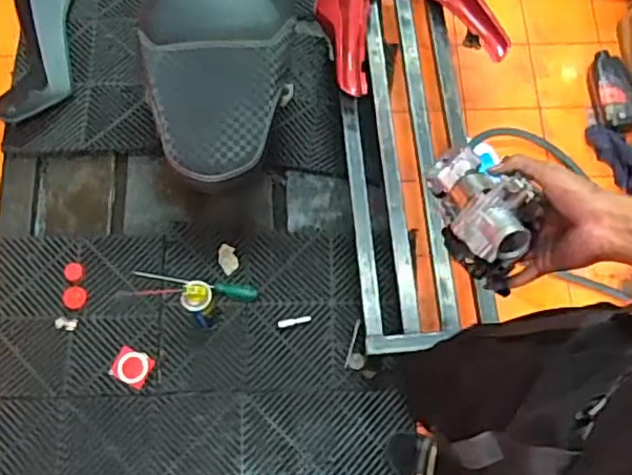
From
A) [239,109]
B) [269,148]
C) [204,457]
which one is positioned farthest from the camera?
[269,148]

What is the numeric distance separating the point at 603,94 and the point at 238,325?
1136 mm

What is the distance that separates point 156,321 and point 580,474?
4.079ft

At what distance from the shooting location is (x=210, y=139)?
1280 millimetres

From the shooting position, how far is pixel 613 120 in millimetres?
1693

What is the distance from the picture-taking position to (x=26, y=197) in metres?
1.61

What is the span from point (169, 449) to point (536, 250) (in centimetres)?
106.4

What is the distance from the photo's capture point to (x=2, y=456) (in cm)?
144.1

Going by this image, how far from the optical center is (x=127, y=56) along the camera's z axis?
1729 mm

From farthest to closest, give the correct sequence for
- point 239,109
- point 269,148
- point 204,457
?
point 269,148 → point 204,457 → point 239,109

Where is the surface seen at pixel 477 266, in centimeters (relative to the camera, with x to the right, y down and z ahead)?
(16.2, 2.9, 64.1)

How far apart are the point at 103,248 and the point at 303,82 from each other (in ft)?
2.21

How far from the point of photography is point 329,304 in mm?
1544

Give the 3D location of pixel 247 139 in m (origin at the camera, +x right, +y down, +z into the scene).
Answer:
(-0.139, -0.198, 1.292)

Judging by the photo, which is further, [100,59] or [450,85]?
[100,59]

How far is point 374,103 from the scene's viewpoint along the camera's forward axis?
1.50 meters

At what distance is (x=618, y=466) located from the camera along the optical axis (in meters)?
0.35

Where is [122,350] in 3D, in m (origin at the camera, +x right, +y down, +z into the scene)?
(-0.454, 0.265, 1.500)

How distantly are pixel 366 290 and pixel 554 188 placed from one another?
2.715 ft

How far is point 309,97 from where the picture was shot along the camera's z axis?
1696 mm

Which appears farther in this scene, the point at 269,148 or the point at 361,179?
the point at 269,148

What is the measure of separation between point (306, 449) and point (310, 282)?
38.9 cm

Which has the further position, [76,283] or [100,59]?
[100,59]
